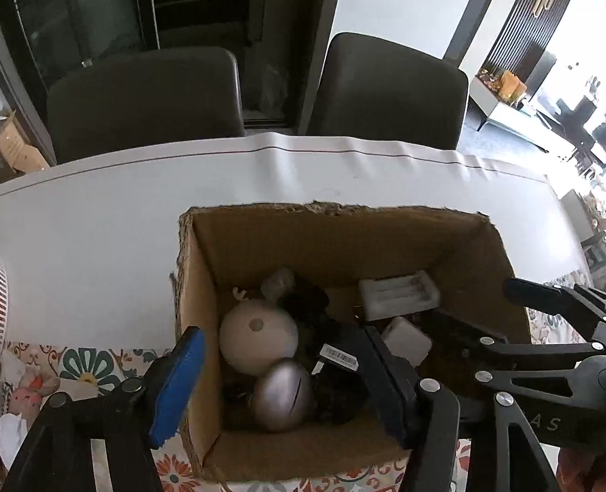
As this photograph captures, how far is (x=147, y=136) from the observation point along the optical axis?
0.38 metres

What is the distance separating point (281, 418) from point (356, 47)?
0.62 metres

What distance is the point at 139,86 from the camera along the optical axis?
32.5 centimetres

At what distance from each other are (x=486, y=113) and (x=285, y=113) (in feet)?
5.89

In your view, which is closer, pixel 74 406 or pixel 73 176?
pixel 74 406

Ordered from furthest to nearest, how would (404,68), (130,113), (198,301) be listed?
(404,68) > (130,113) > (198,301)

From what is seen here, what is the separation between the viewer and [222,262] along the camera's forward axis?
21.0 cm

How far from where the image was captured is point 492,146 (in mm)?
1941

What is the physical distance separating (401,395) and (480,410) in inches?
1.26

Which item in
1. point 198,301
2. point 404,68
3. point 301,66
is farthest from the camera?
point 301,66

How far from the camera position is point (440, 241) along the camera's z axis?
0.21 m

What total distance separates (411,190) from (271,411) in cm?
35.9

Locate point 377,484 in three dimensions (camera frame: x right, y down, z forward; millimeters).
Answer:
(88, 254, 209)

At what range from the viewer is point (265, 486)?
0.641 feet

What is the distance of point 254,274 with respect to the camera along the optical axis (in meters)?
0.24

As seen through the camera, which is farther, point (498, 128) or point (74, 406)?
point (498, 128)

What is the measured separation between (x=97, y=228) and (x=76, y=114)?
23.9 centimetres

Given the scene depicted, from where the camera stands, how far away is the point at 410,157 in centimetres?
43.6

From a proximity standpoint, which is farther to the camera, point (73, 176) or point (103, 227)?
point (73, 176)

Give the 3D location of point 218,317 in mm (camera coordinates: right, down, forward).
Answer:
(-80, 68, 249)

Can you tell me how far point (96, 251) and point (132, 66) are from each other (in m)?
0.29

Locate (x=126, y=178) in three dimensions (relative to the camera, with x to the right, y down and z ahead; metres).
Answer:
(-0.248, -0.101, 0.328)

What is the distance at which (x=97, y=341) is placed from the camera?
0.749 feet
